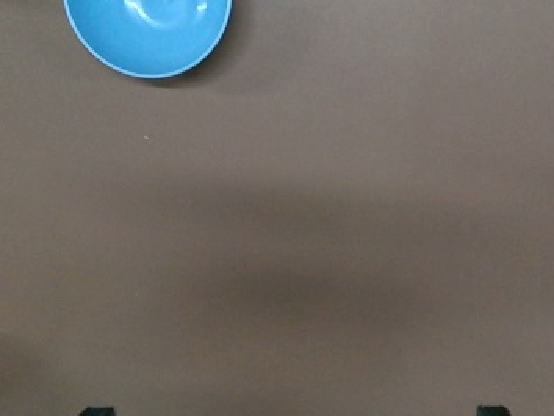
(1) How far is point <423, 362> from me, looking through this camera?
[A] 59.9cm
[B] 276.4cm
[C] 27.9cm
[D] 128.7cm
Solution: A
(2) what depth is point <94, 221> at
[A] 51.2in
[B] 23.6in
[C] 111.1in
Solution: B
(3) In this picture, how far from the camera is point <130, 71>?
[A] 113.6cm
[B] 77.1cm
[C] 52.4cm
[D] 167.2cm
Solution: C
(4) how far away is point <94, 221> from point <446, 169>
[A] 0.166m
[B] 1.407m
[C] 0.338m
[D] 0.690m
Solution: C
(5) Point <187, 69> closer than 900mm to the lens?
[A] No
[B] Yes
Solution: B
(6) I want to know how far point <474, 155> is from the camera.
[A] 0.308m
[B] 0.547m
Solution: B
